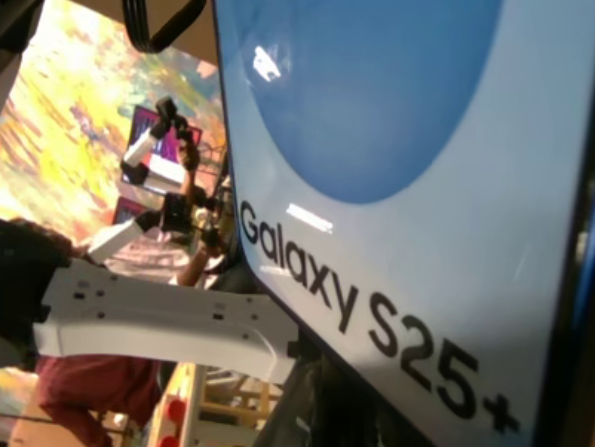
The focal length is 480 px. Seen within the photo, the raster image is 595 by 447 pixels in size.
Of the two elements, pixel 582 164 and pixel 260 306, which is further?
pixel 260 306

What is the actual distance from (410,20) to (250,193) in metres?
0.05

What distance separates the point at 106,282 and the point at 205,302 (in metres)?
0.08

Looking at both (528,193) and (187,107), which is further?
(187,107)

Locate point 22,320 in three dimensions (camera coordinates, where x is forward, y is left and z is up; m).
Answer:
(0.356, 0.194, -0.068)

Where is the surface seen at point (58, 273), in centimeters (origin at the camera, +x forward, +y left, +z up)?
(38.1, 18.1, -3.8)

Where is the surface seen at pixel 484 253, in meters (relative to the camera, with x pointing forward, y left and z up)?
(0.045, -0.018, -0.003)

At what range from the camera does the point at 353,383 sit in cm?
7.3

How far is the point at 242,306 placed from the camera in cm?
40.9

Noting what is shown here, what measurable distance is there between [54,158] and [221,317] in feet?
8.38

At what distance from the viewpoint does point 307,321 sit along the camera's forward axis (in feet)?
0.27

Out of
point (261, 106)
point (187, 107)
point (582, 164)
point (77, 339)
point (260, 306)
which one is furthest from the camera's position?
point (187, 107)

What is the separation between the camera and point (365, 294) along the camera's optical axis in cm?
6.5

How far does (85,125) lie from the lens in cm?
251.7

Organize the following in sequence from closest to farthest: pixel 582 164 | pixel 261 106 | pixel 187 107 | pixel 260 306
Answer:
pixel 582 164 < pixel 261 106 < pixel 260 306 < pixel 187 107

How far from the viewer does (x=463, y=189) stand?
46 millimetres

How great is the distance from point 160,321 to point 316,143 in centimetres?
34.4

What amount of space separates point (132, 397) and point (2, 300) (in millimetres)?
2177

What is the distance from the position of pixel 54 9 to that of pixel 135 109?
0.54m

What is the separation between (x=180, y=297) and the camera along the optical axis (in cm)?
39.9

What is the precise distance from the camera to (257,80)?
0.254ft

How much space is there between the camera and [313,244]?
0.07 metres

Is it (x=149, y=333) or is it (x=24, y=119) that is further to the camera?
(x=24, y=119)
